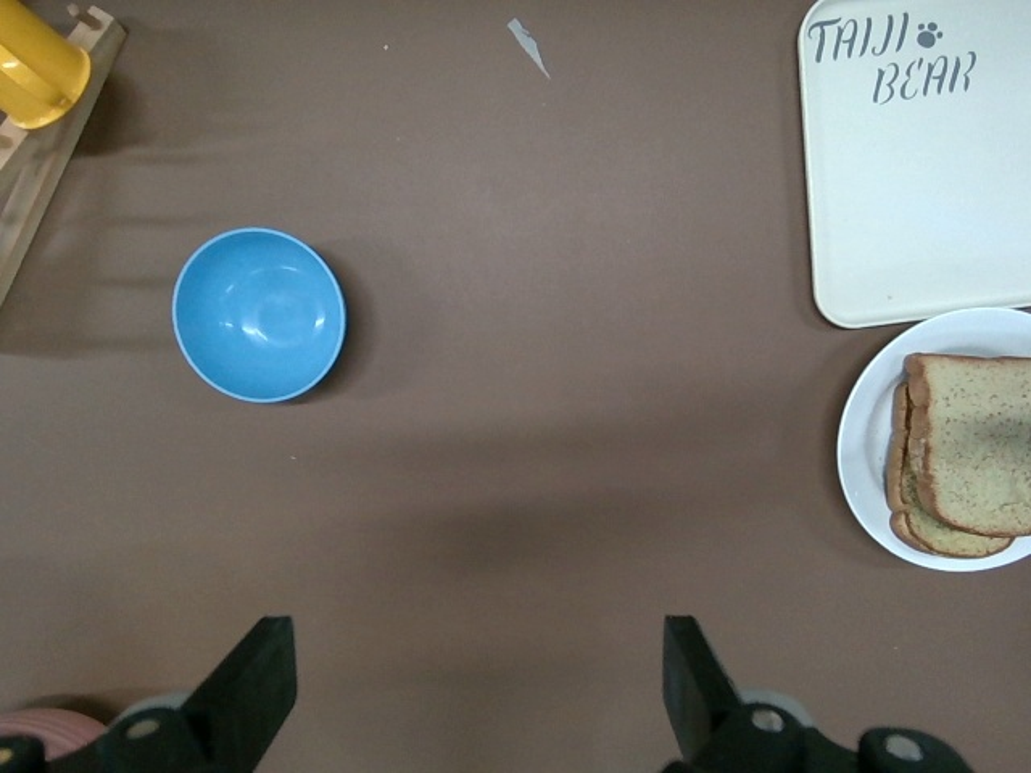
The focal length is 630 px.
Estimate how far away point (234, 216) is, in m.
0.520
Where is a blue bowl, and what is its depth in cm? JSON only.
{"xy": [260, 313], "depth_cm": 51.8}
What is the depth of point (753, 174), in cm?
51.1
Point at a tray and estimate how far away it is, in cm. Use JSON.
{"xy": [914, 87], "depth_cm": 49.8}
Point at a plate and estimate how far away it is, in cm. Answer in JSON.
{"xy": [972, 330], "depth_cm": 50.4}
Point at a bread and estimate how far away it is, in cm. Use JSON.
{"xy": [968, 446], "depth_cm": 48.3}
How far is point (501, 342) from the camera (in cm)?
53.1
